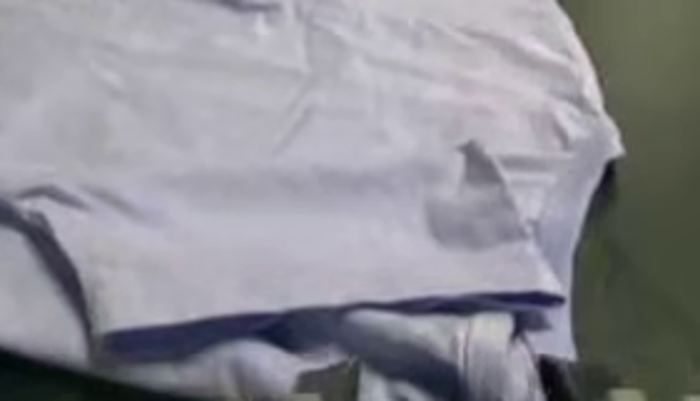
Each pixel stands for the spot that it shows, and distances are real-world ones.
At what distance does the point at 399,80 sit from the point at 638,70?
11.8cm

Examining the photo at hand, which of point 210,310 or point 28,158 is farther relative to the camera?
point 28,158

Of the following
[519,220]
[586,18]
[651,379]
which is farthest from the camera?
[586,18]

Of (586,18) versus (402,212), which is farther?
(586,18)

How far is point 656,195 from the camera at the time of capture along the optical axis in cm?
32.3

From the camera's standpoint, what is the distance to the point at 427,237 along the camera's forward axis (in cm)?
29.7

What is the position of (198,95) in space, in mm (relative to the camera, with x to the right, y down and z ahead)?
(-70, -49, 389)

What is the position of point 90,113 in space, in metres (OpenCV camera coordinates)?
(-0.117, -0.040, 0.382)

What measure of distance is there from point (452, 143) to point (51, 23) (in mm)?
242

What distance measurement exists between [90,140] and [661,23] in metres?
0.295

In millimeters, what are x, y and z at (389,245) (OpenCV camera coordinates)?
(15, 16, 294)

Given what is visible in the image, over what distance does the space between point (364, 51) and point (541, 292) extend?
7.42 inches

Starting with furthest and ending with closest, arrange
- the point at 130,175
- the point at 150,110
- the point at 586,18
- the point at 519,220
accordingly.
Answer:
the point at 586,18
the point at 150,110
the point at 130,175
the point at 519,220

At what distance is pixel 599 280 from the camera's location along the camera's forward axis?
29.1 cm

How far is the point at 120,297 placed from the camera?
271mm

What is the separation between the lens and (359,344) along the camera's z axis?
10.54 inches

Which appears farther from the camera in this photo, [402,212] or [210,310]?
[402,212]

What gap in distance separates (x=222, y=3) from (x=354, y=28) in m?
0.081

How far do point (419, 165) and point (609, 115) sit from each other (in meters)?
0.092

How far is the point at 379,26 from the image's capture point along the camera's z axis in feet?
1.415

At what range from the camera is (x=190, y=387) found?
26.9 cm

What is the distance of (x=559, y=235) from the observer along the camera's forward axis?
296mm

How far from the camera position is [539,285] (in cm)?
27.0
